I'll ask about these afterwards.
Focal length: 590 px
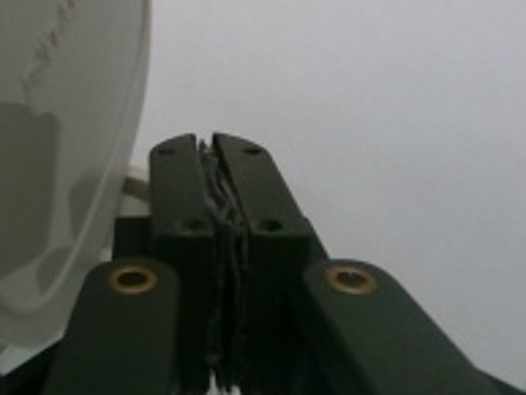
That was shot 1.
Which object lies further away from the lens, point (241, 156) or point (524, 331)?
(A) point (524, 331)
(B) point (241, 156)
(A)
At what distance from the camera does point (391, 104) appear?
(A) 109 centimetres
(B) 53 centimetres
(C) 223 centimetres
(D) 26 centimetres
(D)
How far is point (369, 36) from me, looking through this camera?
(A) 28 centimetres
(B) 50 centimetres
(A)
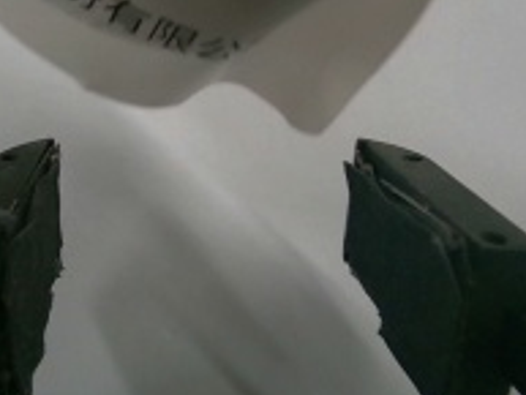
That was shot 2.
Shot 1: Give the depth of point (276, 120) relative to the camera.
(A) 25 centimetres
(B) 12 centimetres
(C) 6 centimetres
(A)
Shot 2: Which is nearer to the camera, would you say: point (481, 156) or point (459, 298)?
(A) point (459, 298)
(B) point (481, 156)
(A)
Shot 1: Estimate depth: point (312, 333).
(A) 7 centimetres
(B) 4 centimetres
(A)
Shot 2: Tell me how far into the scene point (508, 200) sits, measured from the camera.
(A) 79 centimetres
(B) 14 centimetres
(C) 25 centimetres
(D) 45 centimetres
(B)
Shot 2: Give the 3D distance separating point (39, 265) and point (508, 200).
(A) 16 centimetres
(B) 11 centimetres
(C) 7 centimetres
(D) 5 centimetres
(B)
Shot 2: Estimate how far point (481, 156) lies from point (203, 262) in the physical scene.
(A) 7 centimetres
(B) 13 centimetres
(A)
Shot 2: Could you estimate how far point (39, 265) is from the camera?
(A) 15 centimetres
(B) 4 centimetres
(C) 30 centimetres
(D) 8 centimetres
(D)
